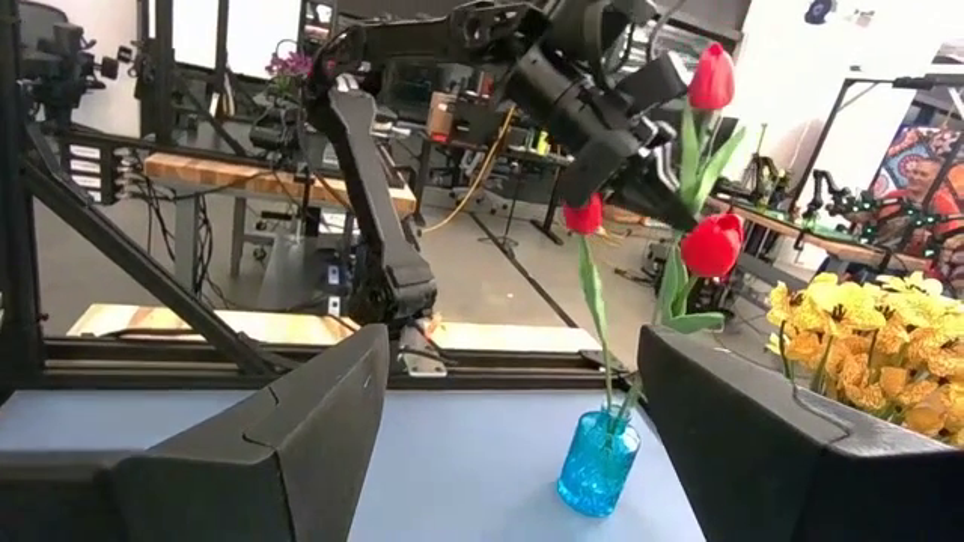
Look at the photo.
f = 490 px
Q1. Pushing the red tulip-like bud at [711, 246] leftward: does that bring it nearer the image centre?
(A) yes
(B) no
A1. (A) yes

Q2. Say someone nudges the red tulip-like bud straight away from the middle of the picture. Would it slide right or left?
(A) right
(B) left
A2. (A) right

